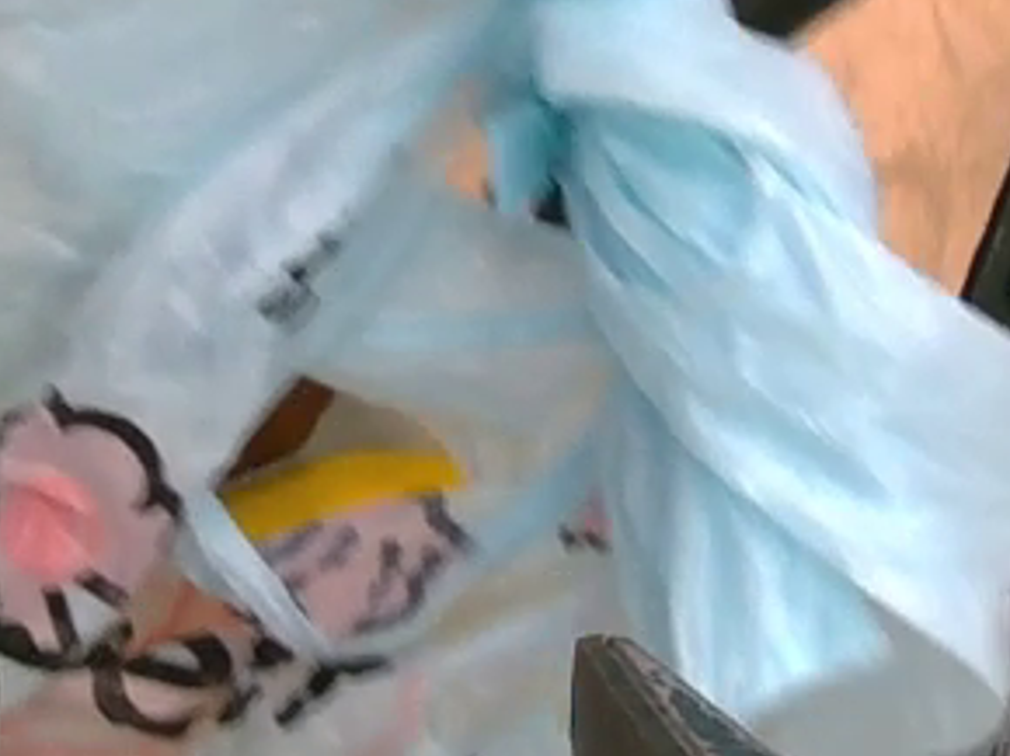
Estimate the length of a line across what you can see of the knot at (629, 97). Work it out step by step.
Physical size ≈ 4.6 cm
Opposite edges: (503, 96), (837, 99)
Size in the image = sqrt((837 - 503)^2 + (99 - 96)^2) = 334 px
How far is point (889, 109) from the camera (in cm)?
52.2
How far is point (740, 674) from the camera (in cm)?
18.5
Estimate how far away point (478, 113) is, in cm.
21.7
